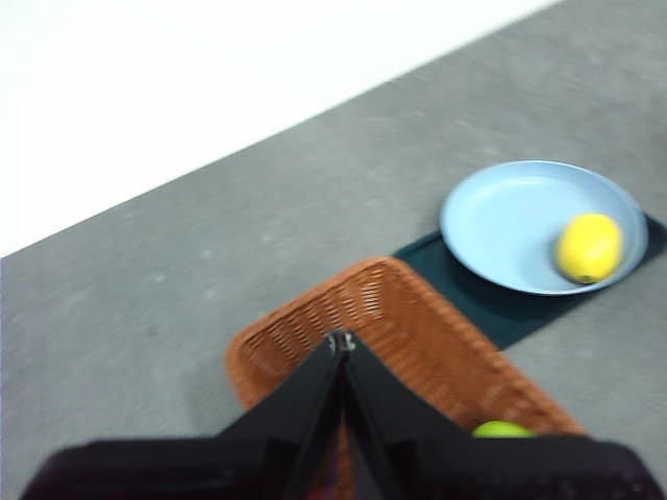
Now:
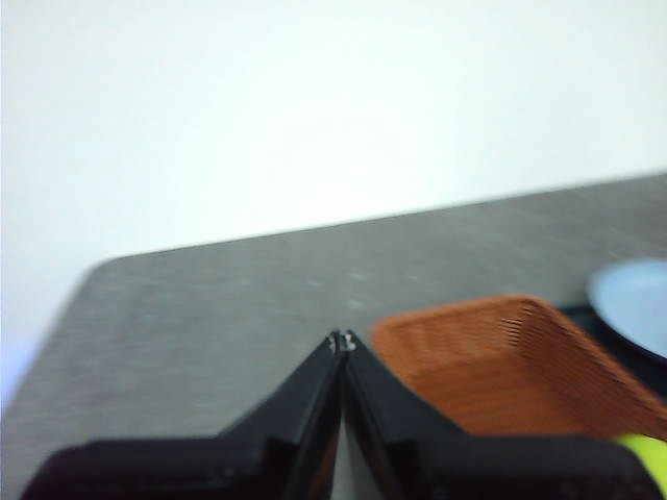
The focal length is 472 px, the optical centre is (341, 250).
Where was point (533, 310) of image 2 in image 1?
[386, 272]
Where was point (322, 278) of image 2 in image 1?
[168, 267]
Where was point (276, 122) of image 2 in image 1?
[41, 89]
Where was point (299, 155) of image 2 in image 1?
[90, 119]
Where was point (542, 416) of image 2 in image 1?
[411, 385]
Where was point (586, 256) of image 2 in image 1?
[433, 165]
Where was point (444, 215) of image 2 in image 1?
[287, 140]
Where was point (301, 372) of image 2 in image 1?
on the gripper
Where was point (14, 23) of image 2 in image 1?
out of view
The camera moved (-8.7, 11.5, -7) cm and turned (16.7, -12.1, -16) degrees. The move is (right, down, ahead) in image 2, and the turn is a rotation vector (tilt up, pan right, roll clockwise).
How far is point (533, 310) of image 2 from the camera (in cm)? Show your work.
Same point in image 1: (386, 272)
Lens distortion: small
Without the rotation = (386, 272) rotated by (-16.7, 12.1, 16) degrees = (466, 447)
Parallax in y = 447 - 310 = 137 px
Pixels from centre = 447 - 250 = 197 px
Depth = (focal length * move down - pixels from centre * move ahead) / parallax = (472 * 11.5 - 197 * (-7)) / 137 = (5428 - (-1379)) / 137 = 6807 / 137 = 49.7 cm
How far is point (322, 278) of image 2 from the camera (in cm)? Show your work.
Same point in image 1: (168, 267)
Lens distortion: small
Without the rotation = (168, 267) rotated by (-16.7, 12.1, 16) degrees = (252, 369)
Parallax in y = 369 - 278 = 91 px
Pixels from centre = 369 - 250 = 119 px
Depth = (focal length * move down - pixels from centre * move ahead) / parallax = (472 * 11.5 - 119 * (-7)) / 91 = (5428 - (-833)) / 91 = 6261 / 91 = 68.8 cm
